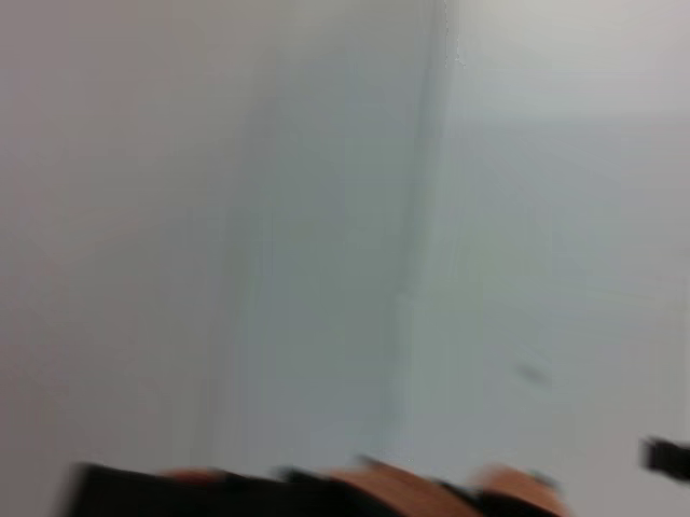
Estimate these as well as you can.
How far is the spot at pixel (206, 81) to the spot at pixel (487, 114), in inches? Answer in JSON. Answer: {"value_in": 20.8}
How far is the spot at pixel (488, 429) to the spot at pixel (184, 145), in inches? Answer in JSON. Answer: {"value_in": 23.3}
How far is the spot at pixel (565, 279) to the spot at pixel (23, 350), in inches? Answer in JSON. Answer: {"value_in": 27.7}
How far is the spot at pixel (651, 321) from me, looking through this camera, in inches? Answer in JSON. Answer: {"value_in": 34.3}
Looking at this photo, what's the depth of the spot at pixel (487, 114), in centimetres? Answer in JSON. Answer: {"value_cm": 104.1}
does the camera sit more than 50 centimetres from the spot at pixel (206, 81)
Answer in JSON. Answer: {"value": true}
